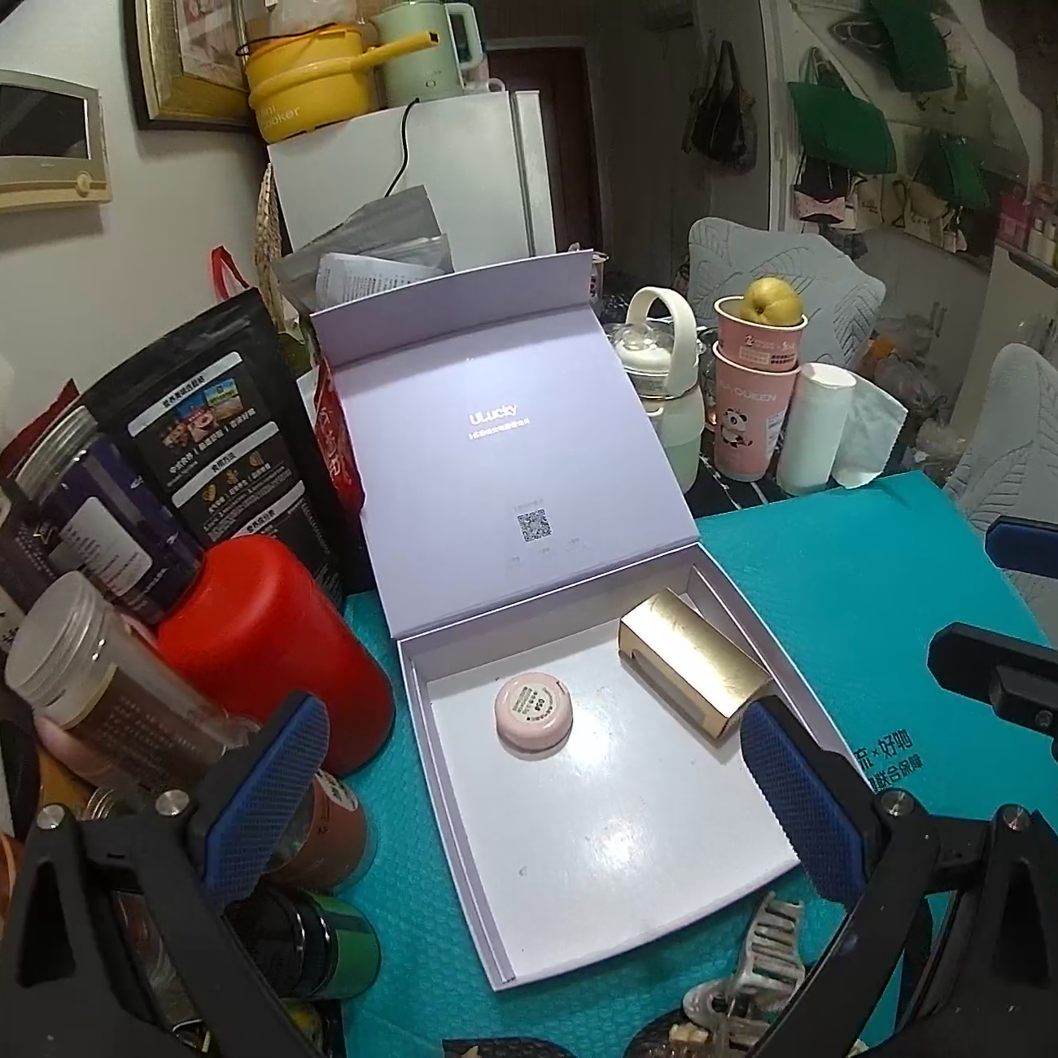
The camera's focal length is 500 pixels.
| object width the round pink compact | 0.048m |
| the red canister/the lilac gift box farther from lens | the lilac gift box |
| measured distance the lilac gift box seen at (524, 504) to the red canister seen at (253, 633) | 0.193m |
